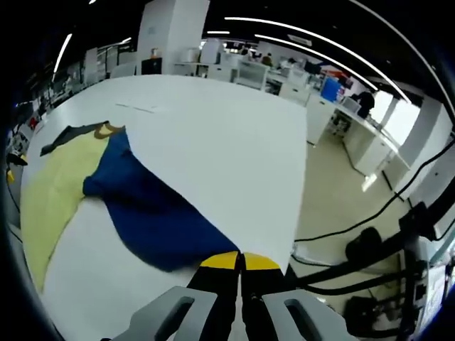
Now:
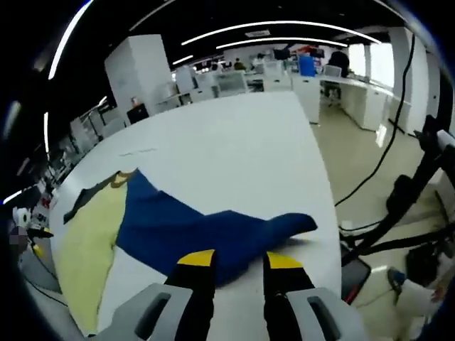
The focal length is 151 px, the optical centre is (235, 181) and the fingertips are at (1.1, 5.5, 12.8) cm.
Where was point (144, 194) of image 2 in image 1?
[121, 156]
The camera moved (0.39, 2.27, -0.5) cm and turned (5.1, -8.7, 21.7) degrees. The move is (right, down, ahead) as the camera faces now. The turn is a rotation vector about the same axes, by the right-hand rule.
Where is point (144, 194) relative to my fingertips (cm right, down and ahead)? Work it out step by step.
Same point in image 1: (121, 156)
Lens distortion: too large to triangulate
Estimated depth: about 26.0 cm
Right of the camera: about -18.0 cm
Down from the camera: about 2.5 cm
From the fingertips = (right, down, depth) - fingertips = (-18.0, 2.5, 26.0) - (1.1, 5.5, 12.8) = (-19.1, -3.0, 13.2) cm
Between the fingers? no
